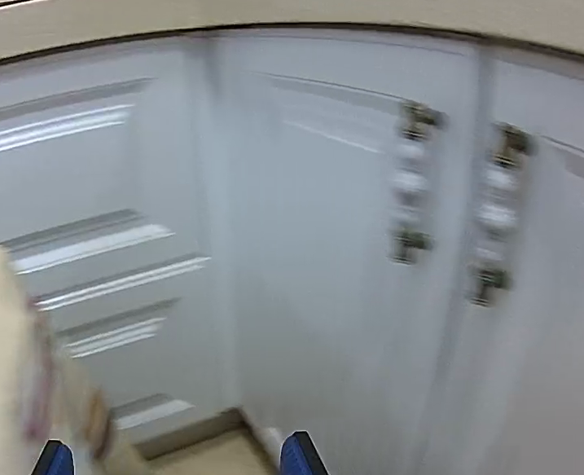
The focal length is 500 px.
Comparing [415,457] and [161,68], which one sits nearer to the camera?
[415,457]

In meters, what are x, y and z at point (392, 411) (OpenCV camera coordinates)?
(0.104, 0.164, 0.463)

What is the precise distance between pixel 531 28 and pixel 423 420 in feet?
1.10

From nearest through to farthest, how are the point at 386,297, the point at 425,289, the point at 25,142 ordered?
the point at 425,289 < the point at 386,297 < the point at 25,142

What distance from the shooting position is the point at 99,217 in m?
0.61

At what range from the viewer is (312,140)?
489 millimetres

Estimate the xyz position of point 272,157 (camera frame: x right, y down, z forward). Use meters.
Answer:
(-0.020, -0.091, 0.568)

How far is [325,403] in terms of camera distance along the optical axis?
0.59m

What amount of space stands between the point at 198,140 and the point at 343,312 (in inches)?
11.92

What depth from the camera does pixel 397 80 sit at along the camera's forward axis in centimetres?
36.5

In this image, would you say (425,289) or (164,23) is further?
(164,23)

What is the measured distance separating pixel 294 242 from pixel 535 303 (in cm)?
31.0

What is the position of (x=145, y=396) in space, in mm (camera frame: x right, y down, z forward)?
(-232, 254, 750)

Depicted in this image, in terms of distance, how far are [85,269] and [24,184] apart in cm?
14.6

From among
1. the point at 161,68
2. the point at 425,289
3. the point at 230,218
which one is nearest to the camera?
the point at 425,289

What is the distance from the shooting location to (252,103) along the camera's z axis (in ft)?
1.89

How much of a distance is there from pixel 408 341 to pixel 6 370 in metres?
0.32

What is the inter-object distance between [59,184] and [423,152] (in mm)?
434

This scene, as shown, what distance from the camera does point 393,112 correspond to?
0.38 metres

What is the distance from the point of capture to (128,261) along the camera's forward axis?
0.65 metres

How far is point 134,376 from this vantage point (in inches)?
28.56

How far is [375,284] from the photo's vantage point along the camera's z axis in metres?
0.45
